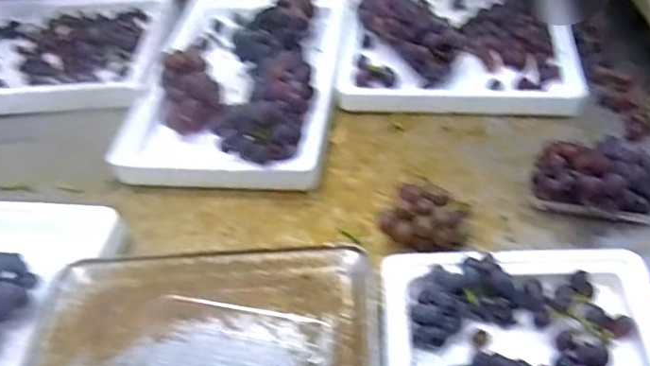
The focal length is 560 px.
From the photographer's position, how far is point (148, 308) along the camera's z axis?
577 mm

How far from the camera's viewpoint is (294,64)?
86.2 centimetres

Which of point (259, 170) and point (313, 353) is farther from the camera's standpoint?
point (259, 170)

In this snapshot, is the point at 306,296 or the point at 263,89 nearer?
the point at 306,296

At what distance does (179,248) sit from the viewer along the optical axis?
2.516 ft

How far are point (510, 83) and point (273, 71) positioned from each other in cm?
39.1

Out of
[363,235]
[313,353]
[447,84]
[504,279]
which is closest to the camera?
[313,353]

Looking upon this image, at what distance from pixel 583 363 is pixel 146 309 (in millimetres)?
457

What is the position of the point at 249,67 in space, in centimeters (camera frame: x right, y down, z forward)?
(-12.8, -19.9, 100.1)

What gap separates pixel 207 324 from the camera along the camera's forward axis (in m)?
0.555

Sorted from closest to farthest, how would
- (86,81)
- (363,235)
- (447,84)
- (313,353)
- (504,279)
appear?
(313,353), (504,279), (363,235), (447,84), (86,81)

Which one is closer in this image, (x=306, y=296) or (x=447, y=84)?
(x=306, y=296)

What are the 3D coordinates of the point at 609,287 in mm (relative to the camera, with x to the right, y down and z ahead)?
(340, 124, 631)

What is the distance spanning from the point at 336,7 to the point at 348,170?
1.237 feet

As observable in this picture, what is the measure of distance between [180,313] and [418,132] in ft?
1.569

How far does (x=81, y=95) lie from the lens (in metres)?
1.003

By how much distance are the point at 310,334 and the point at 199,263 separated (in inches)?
5.77

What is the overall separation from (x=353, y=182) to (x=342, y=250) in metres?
0.250

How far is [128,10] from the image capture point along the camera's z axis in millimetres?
1186

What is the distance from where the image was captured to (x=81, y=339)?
1.845 feet

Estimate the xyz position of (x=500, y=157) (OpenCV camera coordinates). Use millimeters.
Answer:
(267, -38, 828)

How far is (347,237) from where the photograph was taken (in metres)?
0.754

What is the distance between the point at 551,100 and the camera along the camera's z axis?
84.6cm
